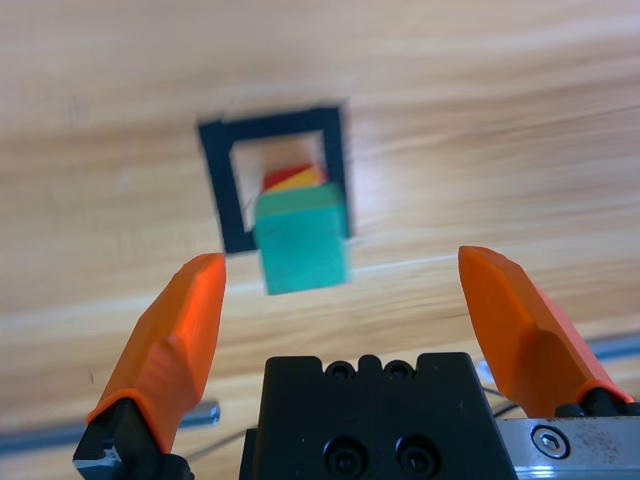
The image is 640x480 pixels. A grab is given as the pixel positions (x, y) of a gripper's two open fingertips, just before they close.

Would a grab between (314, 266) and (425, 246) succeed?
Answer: No

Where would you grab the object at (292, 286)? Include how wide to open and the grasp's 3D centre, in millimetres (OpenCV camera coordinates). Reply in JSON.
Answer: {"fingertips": [[240, 238], [357, 220]], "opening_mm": 63, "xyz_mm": [-10, -7, 210]}

